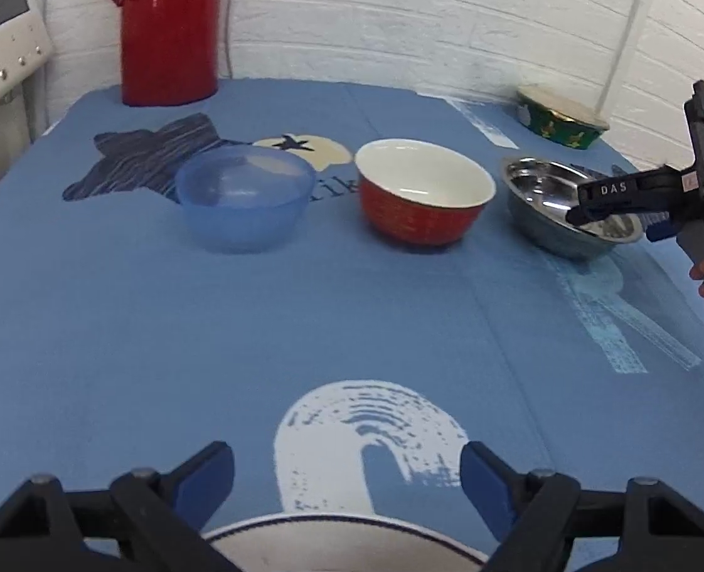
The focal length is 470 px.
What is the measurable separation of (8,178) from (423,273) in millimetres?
425

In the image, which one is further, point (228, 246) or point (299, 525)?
point (228, 246)

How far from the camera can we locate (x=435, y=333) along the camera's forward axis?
11.57 inches

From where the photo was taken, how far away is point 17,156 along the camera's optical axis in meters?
0.589

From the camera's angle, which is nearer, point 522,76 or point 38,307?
point 38,307

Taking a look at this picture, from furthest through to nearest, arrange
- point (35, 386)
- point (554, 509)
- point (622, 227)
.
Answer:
point (622, 227)
point (35, 386)
point (554, 509)

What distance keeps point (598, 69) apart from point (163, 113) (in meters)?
0.742

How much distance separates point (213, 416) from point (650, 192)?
32.5 centimetres

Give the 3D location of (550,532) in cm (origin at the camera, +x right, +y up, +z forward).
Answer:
(3.5, -4.3, 6.9)

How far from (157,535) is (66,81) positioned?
0.771m

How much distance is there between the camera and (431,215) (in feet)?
1.038

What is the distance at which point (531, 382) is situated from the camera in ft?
0.895

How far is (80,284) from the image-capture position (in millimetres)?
282

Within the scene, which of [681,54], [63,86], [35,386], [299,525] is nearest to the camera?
[299,525]

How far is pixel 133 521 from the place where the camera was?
0.232 ft

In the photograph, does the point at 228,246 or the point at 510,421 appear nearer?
the point at 510,421

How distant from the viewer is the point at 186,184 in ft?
1.042

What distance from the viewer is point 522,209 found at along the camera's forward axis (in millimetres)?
375

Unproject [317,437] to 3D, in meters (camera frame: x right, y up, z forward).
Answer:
(-0.018, -0.076, 0.226)

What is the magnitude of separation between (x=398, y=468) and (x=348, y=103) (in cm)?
52.9

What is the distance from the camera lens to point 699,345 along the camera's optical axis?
1.095ft

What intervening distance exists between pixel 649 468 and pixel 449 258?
0.214 meters

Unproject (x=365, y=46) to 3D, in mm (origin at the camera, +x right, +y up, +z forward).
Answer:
(18, 377, 666)
